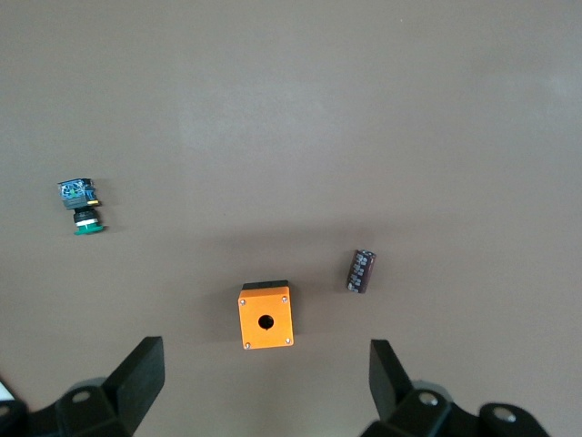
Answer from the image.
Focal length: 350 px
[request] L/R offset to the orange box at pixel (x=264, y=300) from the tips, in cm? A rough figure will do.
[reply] left by 3 centimeters
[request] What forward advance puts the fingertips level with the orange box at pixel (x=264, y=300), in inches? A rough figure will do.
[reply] 13 inches
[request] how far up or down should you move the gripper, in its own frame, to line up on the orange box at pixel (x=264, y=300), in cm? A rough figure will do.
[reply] down by 9 centimeters
